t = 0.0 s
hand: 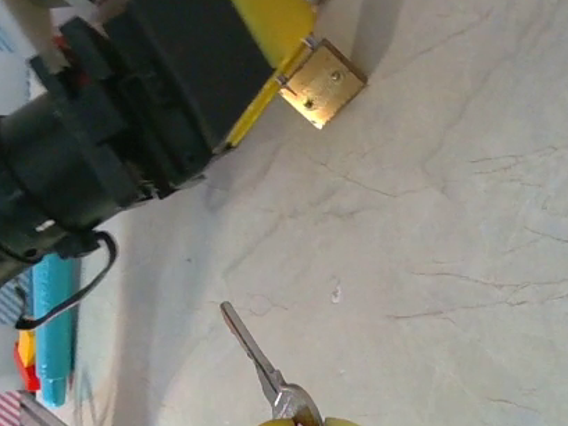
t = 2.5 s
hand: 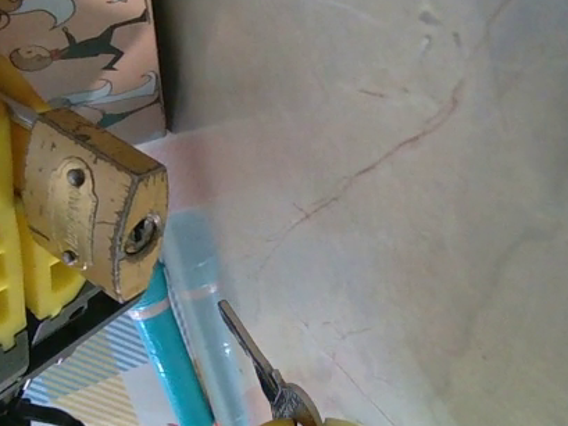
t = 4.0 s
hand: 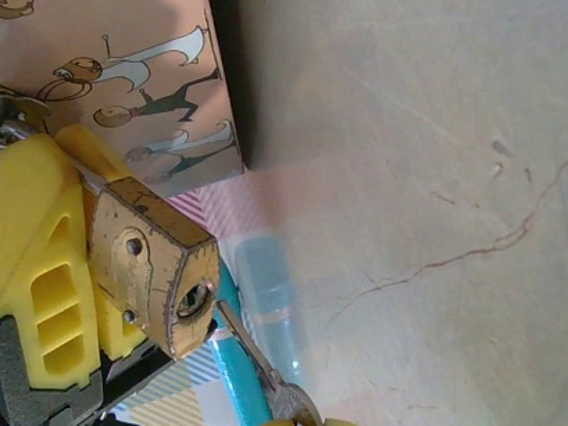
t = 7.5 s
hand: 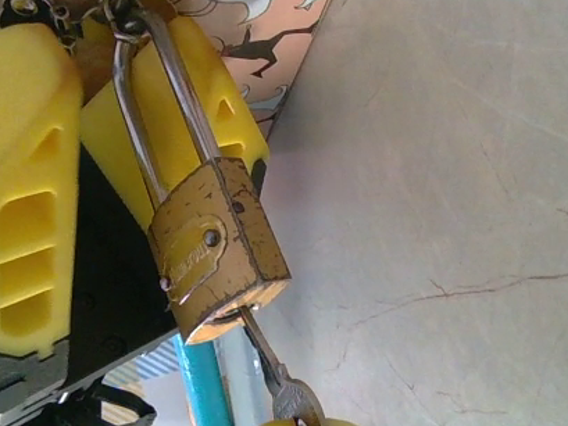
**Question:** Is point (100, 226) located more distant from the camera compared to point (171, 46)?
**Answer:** Yes

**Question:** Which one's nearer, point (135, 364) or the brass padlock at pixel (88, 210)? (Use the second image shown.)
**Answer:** The brass padlock at pixel (88, 210)

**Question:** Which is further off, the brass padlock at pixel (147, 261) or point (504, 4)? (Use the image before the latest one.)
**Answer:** The brass padlock at pixel (147, 261)

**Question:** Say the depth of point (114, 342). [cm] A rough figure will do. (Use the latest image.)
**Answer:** Around 15cm

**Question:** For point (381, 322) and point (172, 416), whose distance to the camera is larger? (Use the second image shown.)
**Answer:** Point (172, 416)

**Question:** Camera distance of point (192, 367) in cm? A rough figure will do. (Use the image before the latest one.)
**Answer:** Around 71cm

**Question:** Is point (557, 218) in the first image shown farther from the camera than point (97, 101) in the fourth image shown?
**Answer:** Yes

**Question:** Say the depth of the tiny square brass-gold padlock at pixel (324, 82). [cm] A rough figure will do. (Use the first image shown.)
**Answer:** Around 23cm

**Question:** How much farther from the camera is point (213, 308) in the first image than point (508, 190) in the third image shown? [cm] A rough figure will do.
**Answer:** 26cm

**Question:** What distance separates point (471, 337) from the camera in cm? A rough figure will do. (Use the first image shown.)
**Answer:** Around 19cm

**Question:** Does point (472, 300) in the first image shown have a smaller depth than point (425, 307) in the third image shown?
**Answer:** No

